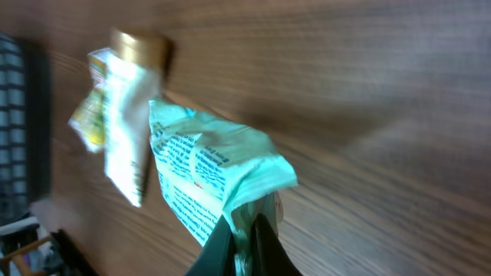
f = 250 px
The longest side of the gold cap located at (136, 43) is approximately 0.050 m.
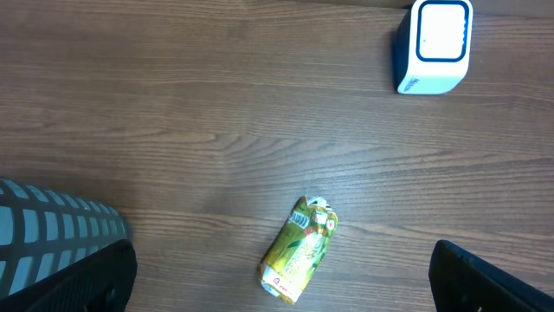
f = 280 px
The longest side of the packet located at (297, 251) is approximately 0.138 m.
